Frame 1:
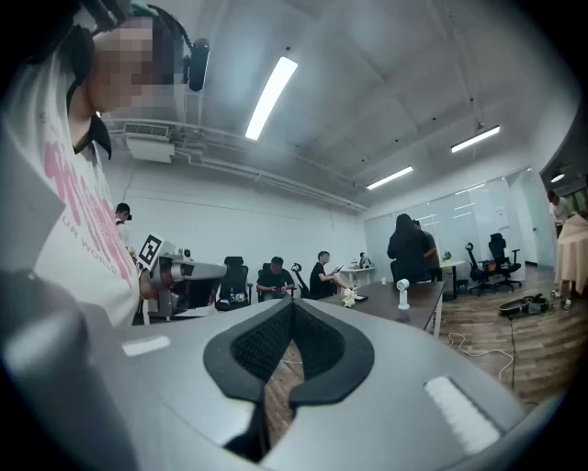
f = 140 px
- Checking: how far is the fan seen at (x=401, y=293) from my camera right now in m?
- Roughly 0.67 m.
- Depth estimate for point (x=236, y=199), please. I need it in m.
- About 2.82 m.
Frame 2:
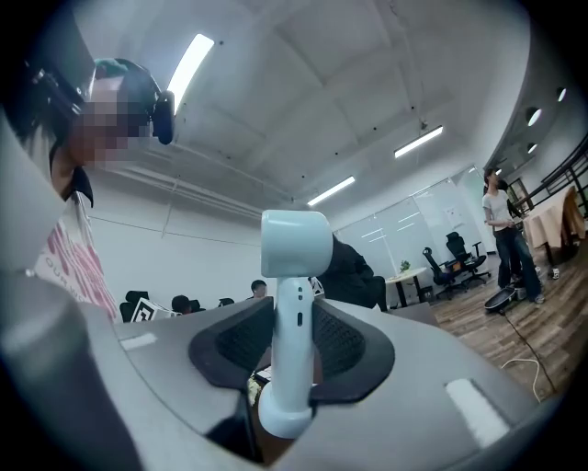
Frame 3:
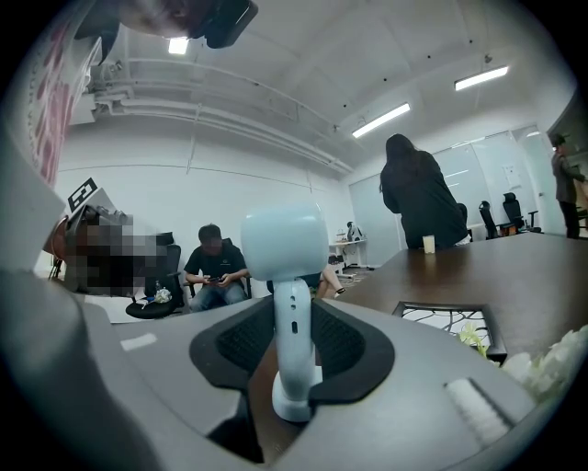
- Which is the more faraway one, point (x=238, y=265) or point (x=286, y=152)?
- Point (x=286, y=152), it's more distant.
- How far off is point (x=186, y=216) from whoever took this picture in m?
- Around 1.61 m.
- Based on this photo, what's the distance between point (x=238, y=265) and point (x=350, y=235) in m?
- Estimated: 2.76 m.
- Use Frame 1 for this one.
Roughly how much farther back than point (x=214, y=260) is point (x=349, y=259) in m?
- 1.86 m more distance.
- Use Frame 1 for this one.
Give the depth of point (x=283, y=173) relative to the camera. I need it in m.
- I'd say 3.49 m.
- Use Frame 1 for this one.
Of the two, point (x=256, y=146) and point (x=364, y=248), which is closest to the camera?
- I'd say point (x=256, y=146).
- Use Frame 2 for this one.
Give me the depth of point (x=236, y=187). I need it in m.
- 3.30 m or so.
